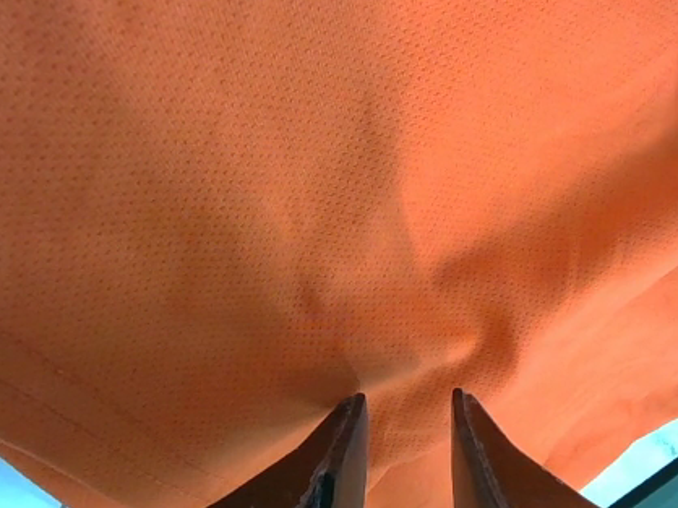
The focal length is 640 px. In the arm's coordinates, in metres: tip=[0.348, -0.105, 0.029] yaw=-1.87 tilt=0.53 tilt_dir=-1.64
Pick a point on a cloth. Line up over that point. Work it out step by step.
Cloth: at (219, 185)
Where the gripper would land: (389, 385)
Gap right in the image ≈ -0.027 m
Gap up in the image ≈ 0.060 m
Image right, in the arm's axes = (cos(yaw), sin(yaw)) = (cos(-1.87), sin(-1.87)) = (-0.295, -0.956)
Image up, in the arm's axes = (-sin(yaw), cos(yaw)) = (0.956, -0.295)
Move = gap right × image right + gap up × image up = -0.027 × (-0.295, -0.956) + 0.060 × (0.956, -0.295) = (0.065, 0.008) m
Goal = tip + move = (0.348, -0.105) + (0.065, 0.008) = (0.413, -0.097) m
Length of the move = √(0.065² + 0.008²) = 0.065 m
Already lined up (within 0.02 m)? 0.065 ≥ 0.02, so no
